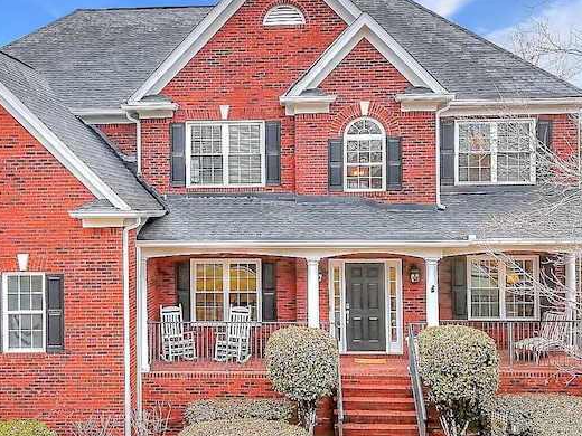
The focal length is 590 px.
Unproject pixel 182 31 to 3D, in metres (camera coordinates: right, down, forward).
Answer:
(-3.36, -5.75, 18.01)

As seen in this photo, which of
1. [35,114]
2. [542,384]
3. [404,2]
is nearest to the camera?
[35,114]

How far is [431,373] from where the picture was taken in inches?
449

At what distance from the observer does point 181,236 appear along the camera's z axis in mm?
12673

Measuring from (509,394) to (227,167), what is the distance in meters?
8.06

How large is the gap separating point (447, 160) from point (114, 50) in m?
9.92

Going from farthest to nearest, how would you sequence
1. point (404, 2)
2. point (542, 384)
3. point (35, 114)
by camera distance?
point (404, 2), point (542, 384), point (35, 114)

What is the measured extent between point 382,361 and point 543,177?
5.78 metres

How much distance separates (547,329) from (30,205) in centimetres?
1162

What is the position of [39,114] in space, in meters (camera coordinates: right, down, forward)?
(-5.03, -2.07, 11.48)

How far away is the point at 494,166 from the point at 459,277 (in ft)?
9.92

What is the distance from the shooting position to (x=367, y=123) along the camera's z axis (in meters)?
14.2

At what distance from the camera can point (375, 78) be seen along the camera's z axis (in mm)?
14055

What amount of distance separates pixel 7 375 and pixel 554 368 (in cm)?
1114

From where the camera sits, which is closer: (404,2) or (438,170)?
(438,170)

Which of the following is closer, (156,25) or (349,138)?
(349,138)

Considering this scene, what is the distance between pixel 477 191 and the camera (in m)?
15.3

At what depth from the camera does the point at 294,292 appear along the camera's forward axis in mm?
14509

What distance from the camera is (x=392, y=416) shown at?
11.8m

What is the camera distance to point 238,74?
1450 centimetres

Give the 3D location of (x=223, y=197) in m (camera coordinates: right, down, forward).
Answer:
(-1.69, -0.52, 14.48)

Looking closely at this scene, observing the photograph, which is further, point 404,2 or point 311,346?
point 404,2

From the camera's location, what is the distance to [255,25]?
14538 millimetres
